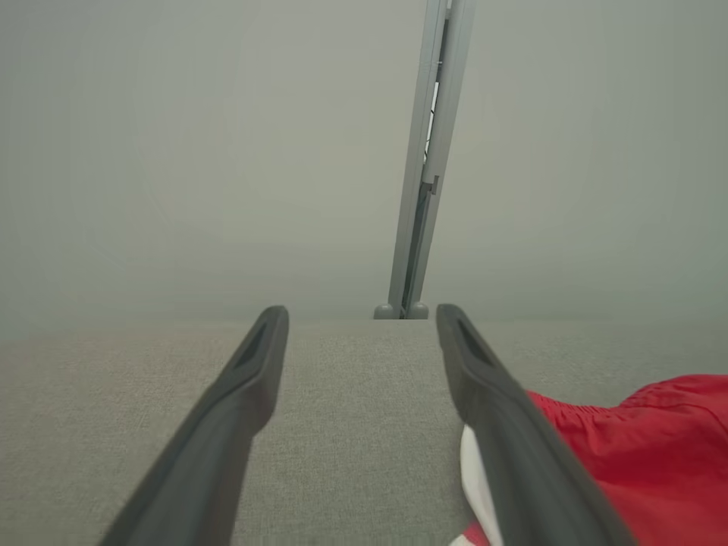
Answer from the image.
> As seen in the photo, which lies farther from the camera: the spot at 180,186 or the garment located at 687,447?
spot at 180,186
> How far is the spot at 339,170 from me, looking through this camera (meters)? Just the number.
0.644
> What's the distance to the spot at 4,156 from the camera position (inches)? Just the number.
22.5
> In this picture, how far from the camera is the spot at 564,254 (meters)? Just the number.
0.759
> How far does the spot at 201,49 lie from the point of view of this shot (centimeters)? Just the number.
55.1
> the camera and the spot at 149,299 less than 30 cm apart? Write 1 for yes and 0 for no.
0
